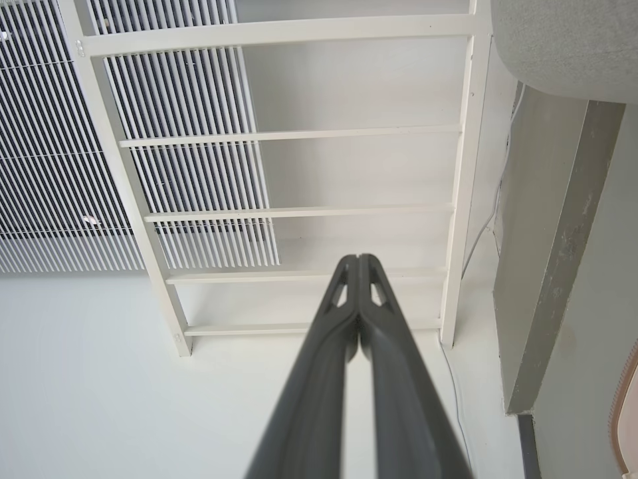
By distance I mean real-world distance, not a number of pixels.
As the crow flies, point (157, 351) to point (150, 382) is 8.7 centimeters.
Of point (412, 35) and point (48, 433), the one with the larger depth is point (48, 433).
Point (436, 285) appears at a camera distance of 103.3 centimeters.
A string stretched from point (436, 285) to point (455, 273) would measure 15.9 centimeters.
The distance between the lens and point (157, 351) is 102.1 centimeters.
Looking at point (518, 237) and point (455, 273), what sits nearer the lens is point (518, 237).
